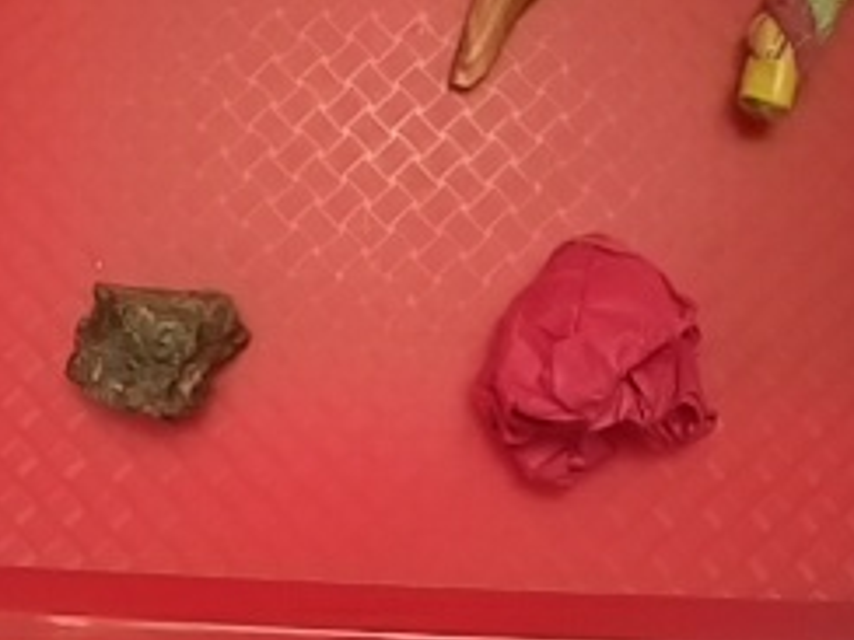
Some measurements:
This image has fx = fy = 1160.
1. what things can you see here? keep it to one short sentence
a dark rock, a crumpled ball of pinkish-red paper, the tip of a brown object and part of a small yellow item, all on a red tray.
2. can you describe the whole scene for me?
a red tray with a woven-looking texture fills the view, with a shiny patch of light near the top. a dark jagged rock sits on the left and a crumpled ball of pinkish-red paper is on the right. at the top edge, a brown tapered object and something with a yellow end are partly cut off.
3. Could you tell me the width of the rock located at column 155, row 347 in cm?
3.7 cm
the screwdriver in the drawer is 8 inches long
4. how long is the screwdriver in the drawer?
8 inches
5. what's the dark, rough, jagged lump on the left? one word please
rock
